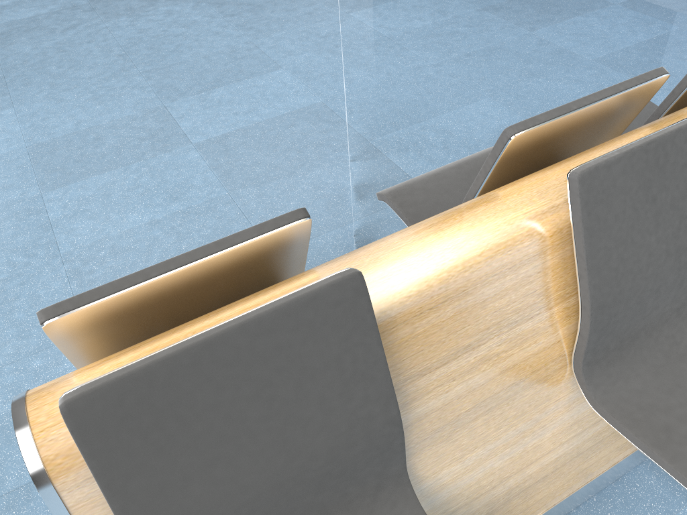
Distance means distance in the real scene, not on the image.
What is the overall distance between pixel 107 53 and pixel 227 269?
3356mm

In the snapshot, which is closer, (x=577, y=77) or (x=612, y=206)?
(x=612, y=206)

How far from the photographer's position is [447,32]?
379 centimetres

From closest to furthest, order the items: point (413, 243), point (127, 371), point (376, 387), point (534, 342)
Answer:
point (127, 371) → point (376, 387) → point (413, 243) → point (534, 342)

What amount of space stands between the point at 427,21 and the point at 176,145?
1963 millimetres

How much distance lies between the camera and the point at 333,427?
103cm

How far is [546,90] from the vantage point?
316cm

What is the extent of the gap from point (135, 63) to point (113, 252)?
5.98ft

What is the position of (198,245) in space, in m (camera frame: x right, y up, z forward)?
(-0.59, 0.05, 2.42)

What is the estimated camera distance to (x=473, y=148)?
111 inches

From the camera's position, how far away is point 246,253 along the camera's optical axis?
1086mm

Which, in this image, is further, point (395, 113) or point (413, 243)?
point (395, 113)

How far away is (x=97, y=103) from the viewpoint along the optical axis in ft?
11.1

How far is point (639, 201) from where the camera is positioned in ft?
4.00

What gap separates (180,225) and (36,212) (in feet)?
2.28

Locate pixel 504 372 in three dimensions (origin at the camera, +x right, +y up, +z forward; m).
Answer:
(0.35, -0.25, 1.29)

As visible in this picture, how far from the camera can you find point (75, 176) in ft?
9.34

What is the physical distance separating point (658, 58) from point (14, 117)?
3624mm

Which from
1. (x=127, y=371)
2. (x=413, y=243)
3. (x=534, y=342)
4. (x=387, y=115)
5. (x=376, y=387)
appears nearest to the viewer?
(x=127, y=371)

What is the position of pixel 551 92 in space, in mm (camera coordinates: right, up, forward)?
(1099, 876, 3150)

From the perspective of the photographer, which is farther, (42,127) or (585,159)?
(42,127)

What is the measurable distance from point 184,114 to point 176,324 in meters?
2.28

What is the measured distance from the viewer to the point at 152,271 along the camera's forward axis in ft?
3.30
